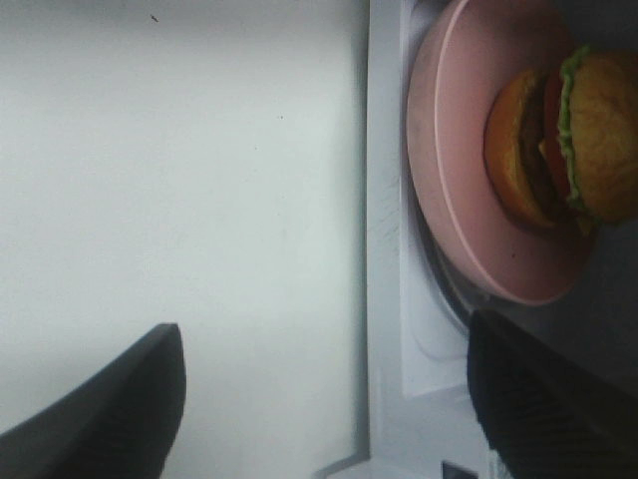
<question>What is the distance between the point at [580, 81] and the point at [558, 142], measured point to point, in cm? Tell me briefly.</question>
<answer>~3.4 cm</answer>
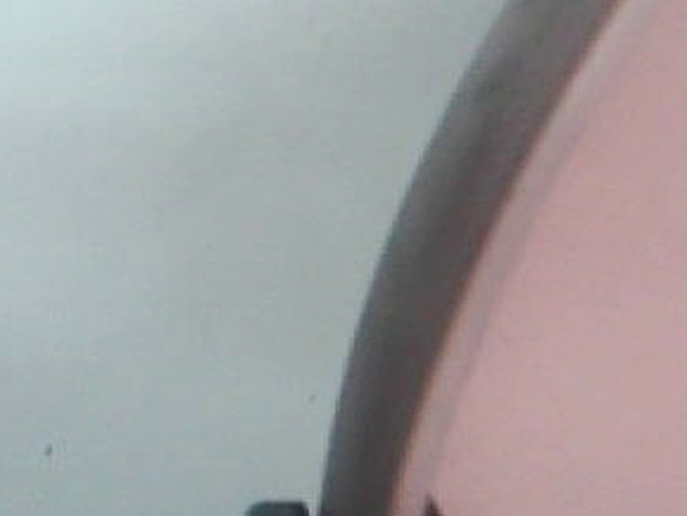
<question>What is the distance between the point at [643, 246] and the point at [357, 160], measured point to point, in cm? Tell me briefly.</question>
<answer>~13.7 cm</answer>
